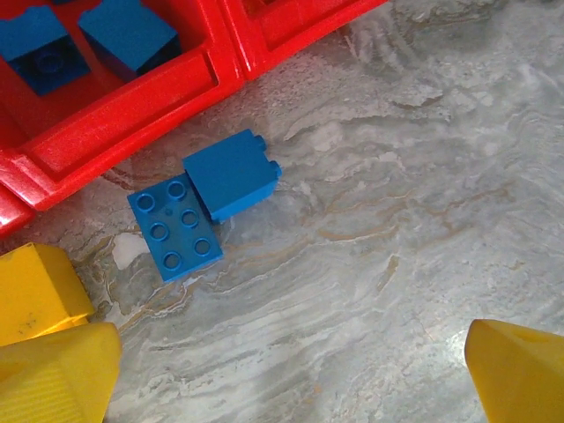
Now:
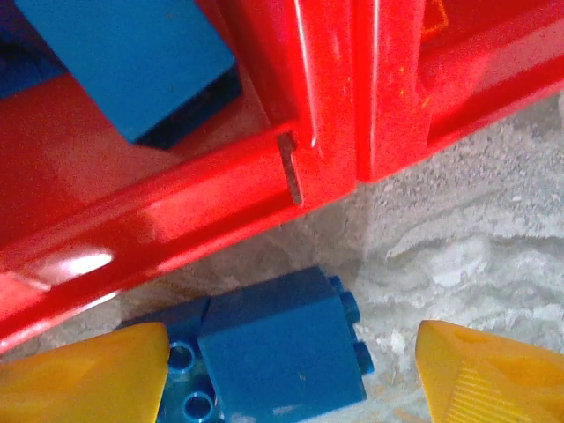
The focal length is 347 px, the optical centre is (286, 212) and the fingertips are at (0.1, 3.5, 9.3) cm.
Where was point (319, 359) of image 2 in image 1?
[250, 163]
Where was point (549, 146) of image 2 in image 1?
[354, 72]
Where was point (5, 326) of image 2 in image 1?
[85, 159]
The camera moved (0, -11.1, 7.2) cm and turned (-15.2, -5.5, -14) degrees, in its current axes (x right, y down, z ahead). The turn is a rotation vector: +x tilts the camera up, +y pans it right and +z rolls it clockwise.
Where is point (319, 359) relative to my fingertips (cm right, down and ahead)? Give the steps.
In image 1: (250, 163)
Lens distortion: small
Corrected for the turn = (250, 163) rotated by (15.2, 5.5, 14) degrees = (307, 60)
Shift in y = 60 - 359 = -299 px
Pixels from centre = 60 - 212 = -152 px
Depth = (focal length * move down - pixels from centre * move ahead) / shift = (347 * (-11.1) - (-152) * 7.2) / (-299) = (-3851.7 - (-1094.4)) / (-299) = -2757.3 / (-299) = 9.2 cm
Right of the camera = (x - centre x) * depth / focal length = (319 - 286) * 9.2 / 347 = 0.9 cm
Down from the camera = (y - centre y) * depth / focal length = (359 - 212) * 9.2 / 347 = 3.9 cm
From the fingertips = (right, down, depth) - fingertips = (0.9, 3.9, 9.2) - (0.1, 3.5, 9.3) = (0.8, 0.4, -0.1) cm
Would the fingertips close on that exact spot? yes
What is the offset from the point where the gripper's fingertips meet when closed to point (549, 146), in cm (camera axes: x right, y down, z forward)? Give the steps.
In image 1: (354, 72)
Lens distortion: small
Corrected for the turn = (354, 72) rotated by (15.2, 5.5, 14) degrees = (454, -26)
Shift in y = -26 - 146 = -172 px
Pixels from centre = -26 - 212 = -238 px
Depth = (focal length * move down - pixels from centre * move ahead) / shift = (347 * (-11.1) - (-238) * 7.2) / (-172) = (-3851.7 - (-1713.6)) / (-172) = -2138.1 / (-172) = 12.4 cm
Right of the camera ~ 9.6 cm
Down from the camera ~ -2.4 cm
From the fingertips = (right, down, depth) - fingertips = (9.6, -2.4, 12.4) - (0.1, 3.5, 9.3) = (9.5, -5.9, 3.1) cm
Would the fingertips close on that exact spot? no
